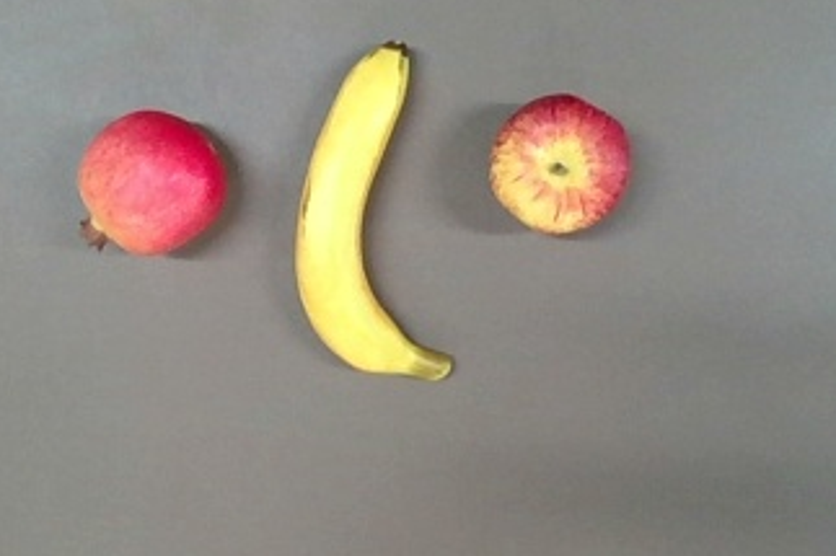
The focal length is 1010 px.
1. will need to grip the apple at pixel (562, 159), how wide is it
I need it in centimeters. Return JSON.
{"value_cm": 7.2}
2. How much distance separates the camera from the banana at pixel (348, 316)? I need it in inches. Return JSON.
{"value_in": 22.4}
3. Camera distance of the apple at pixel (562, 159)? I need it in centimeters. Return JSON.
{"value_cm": 51.9}
